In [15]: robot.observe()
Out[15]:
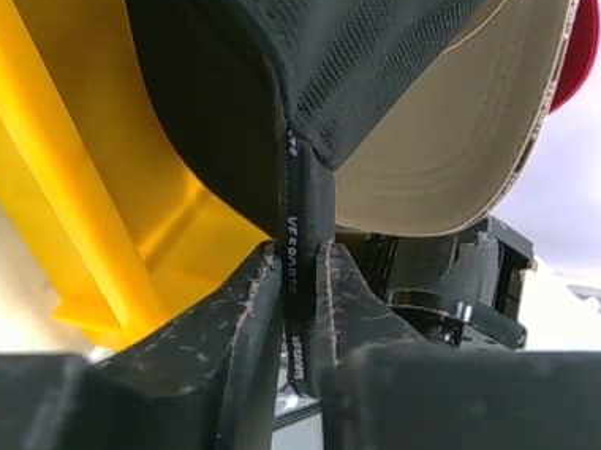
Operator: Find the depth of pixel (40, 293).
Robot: 24.0 cm.
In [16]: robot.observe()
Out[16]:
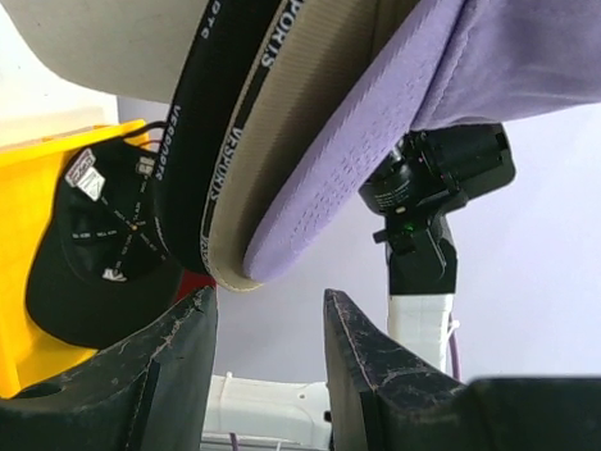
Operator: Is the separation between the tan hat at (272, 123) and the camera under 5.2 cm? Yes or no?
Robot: No.
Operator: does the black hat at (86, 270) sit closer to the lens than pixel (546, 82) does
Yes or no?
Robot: No.
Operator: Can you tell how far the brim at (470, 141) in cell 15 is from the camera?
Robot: 24.3 cm.
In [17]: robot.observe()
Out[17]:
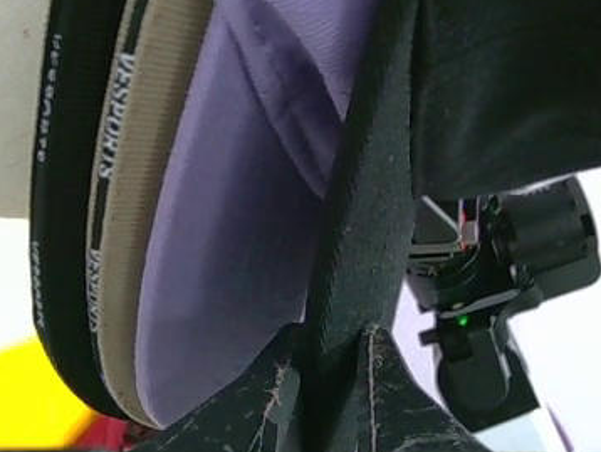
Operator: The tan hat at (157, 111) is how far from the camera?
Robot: 11.6 cm.
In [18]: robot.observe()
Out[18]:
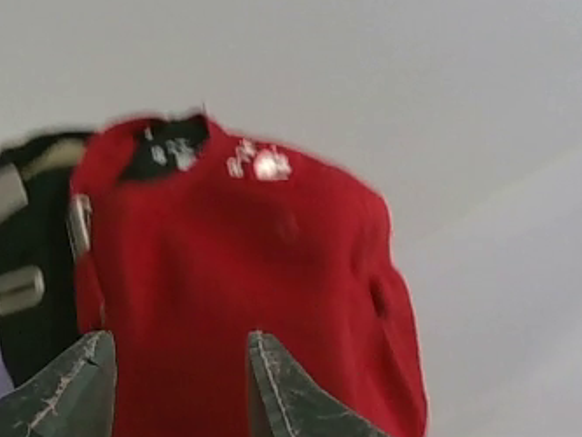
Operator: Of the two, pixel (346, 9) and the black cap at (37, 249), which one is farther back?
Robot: Pixel (346, 9).
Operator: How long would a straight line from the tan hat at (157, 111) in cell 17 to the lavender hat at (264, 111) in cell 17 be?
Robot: 1.8 cm.
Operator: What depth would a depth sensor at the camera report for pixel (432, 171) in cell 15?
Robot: 25.3 cm.
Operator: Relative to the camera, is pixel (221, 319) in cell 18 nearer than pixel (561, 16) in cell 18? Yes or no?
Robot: Yes.
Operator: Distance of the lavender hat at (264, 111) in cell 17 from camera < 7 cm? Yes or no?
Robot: No.
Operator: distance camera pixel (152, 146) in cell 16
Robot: 71.1 cm.
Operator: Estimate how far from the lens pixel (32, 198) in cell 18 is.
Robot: 24.4 cm.
